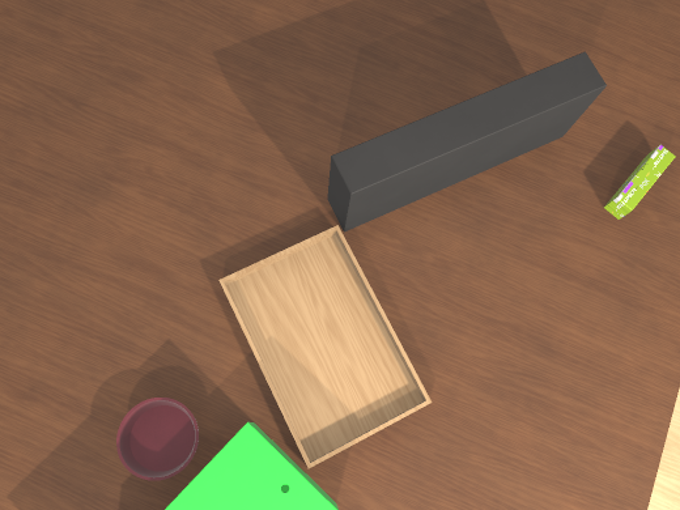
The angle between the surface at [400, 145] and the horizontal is 0°.
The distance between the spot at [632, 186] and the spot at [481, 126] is 18 cm.
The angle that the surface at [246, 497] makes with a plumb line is 90°.
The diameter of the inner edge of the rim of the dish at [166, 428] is 6 cm.
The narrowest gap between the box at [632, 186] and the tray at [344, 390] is 26 cm.
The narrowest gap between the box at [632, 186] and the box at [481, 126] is 8 cm.
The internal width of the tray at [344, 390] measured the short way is 11 cm.
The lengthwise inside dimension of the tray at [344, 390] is 18 cm.
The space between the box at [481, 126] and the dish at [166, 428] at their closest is 21 cm.
